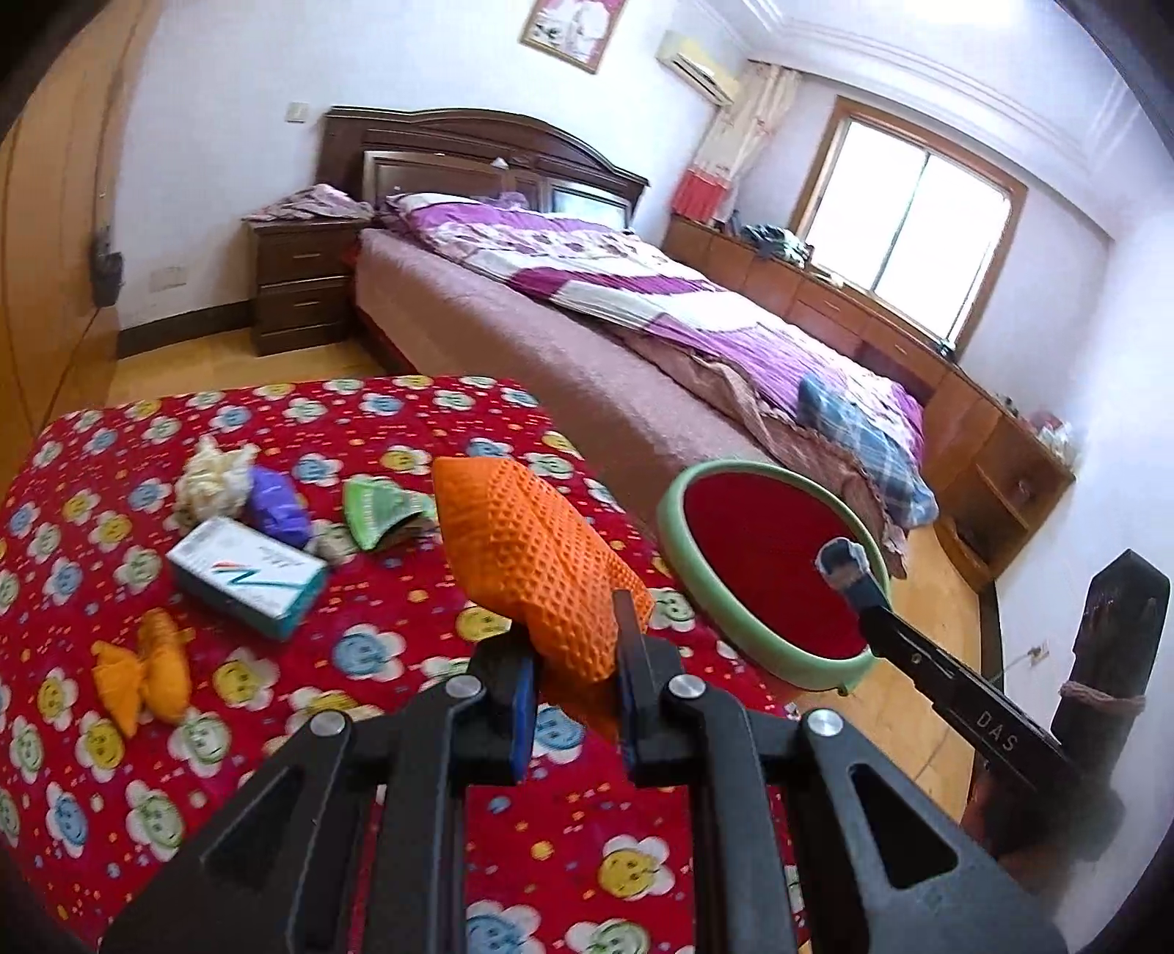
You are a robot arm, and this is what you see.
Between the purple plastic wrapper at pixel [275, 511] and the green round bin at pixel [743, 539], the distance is 45 cm.
